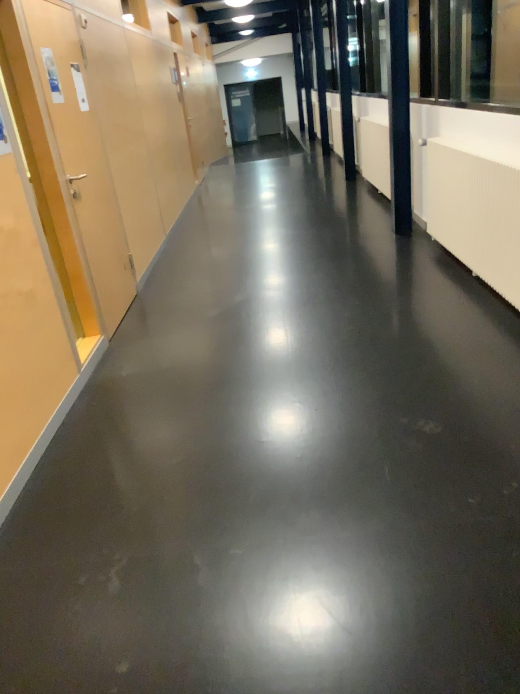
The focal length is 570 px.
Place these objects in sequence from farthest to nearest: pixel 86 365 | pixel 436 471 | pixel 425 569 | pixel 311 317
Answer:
pixel 311 317 > pixel 86 365 > pixel 436 471 > pixel 425 569

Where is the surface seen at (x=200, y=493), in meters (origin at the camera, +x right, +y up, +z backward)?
(-0.23, -0.60, -2.23)

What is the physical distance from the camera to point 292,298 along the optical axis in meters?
4.04

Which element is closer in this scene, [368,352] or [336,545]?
[336,545]

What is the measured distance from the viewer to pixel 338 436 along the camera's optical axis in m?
2.45

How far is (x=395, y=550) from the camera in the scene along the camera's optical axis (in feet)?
5.99

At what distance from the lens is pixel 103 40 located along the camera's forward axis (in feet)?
14.7

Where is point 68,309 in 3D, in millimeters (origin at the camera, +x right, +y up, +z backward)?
(-1057, 168, -3174)

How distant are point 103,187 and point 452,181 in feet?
8.03

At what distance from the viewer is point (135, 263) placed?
480 cm

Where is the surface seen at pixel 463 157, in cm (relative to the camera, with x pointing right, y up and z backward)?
(134, 119, -376)

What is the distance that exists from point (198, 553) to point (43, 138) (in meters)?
2.35

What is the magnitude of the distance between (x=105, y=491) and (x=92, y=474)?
153mm

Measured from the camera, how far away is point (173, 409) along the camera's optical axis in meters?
2.84

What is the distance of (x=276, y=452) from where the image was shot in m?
2.40

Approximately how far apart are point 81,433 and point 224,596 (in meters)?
1.28

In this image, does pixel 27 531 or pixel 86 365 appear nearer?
pixel 27 531

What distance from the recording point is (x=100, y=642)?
1.66 metres

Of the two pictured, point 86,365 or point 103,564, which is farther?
point 86,365

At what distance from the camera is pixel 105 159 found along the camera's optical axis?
4.25 metres

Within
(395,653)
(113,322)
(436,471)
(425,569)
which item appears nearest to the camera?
(395,653)

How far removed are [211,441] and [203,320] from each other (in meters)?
1.48

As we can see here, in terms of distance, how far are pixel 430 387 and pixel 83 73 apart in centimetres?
313
